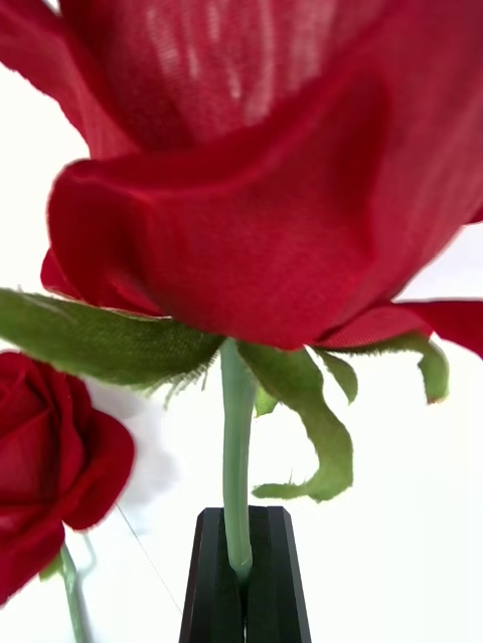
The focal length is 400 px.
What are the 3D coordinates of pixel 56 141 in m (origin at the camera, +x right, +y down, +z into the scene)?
(-0.064, -0.065, 0.141)

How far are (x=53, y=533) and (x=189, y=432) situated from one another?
0.214ft

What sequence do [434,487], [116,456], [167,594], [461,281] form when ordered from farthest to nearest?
[167,594] > [116,456] > [434,487] > [461,281]

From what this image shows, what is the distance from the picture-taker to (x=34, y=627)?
25.6cm

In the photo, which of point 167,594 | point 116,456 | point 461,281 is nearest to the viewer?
point 461,281

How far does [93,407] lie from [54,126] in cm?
11.3

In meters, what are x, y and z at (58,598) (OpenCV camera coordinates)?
(-0.107, 0.166, 0.235)

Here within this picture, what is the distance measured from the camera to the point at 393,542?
14.6 cm

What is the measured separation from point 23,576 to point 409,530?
143 millimetres

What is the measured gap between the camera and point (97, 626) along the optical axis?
0.231 m

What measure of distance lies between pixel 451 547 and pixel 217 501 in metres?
0.089

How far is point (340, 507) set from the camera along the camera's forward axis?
0.149 m

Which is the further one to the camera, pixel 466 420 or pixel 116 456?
pixel 116 456

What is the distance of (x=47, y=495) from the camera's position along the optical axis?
14.5 cm

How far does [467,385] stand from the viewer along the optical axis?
0.394ft

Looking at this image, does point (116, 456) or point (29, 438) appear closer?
point (29, 438)

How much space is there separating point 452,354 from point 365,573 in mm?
98

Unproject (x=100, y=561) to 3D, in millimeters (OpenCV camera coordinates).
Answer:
(-73, 128, 209)

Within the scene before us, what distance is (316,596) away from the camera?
167mm

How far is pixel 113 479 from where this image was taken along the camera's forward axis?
0.164 metres

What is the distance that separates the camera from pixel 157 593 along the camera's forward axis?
0.202 meters

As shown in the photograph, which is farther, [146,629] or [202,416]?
[146,629]
